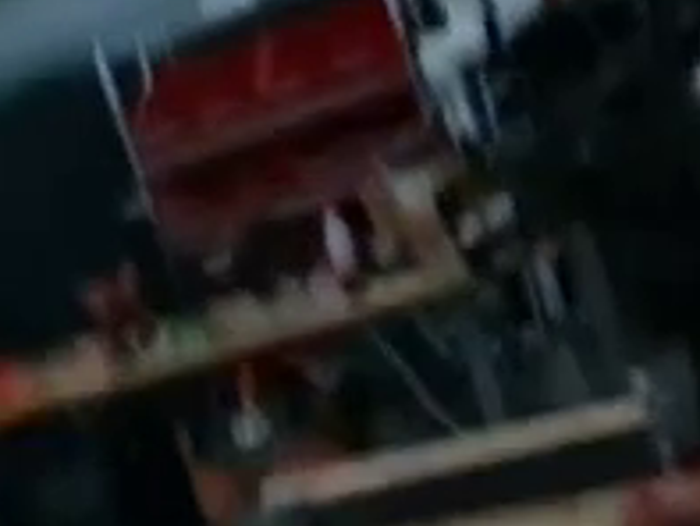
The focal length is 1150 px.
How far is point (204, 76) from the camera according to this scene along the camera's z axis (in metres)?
4.310

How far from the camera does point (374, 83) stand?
164.30 inches

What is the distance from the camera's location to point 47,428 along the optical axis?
11.606 feet

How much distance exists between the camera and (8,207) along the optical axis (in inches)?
180.50

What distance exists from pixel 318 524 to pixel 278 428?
2689 millimetres

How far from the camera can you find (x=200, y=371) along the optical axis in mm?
3503

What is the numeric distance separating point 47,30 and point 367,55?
55.20 inches

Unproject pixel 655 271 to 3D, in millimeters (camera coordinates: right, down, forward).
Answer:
(183, 7, 711)

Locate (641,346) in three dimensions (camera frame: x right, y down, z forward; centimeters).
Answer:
(18.7, 5.6, 75.6)

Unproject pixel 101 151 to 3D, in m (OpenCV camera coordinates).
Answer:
(-0.998, -0.439, 4.614)

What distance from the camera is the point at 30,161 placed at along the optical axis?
4605 mm

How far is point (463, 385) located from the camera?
11.621 feet

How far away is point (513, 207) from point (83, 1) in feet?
14.503

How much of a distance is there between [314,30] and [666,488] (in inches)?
146.03

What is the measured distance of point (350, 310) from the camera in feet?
10.927

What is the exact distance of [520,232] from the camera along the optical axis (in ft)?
1.977
